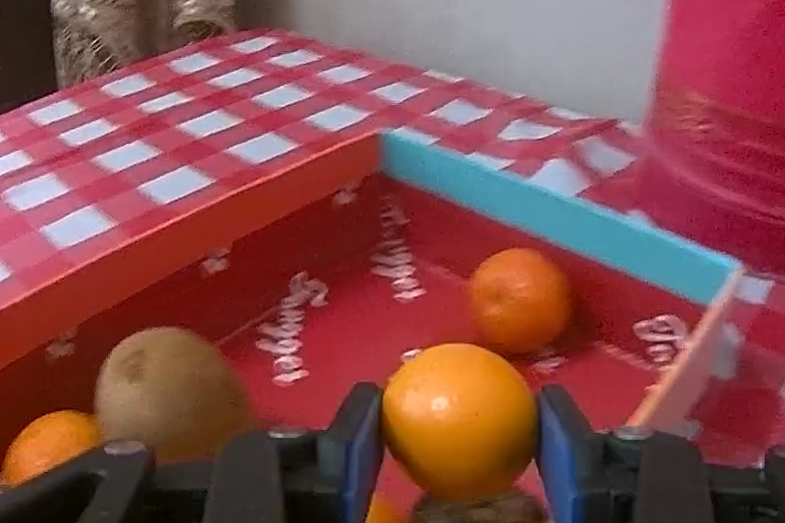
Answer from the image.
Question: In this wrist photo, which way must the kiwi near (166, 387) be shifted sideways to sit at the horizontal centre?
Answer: Right.

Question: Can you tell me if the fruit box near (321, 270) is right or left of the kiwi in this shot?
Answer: Right.

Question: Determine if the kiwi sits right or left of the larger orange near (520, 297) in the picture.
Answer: Left.

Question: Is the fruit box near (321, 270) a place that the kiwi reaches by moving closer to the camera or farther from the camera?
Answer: Farther.

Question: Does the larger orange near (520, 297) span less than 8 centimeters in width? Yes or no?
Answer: Yes.

